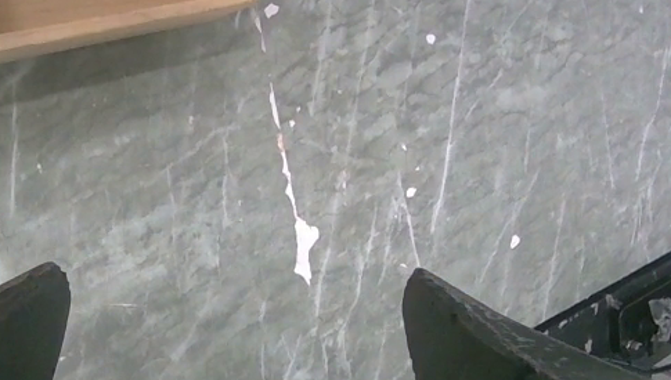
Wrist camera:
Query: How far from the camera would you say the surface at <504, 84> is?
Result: around 16.6 inches
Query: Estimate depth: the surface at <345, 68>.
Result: around 13.6 inches
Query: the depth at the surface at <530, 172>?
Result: around 17.6 inches
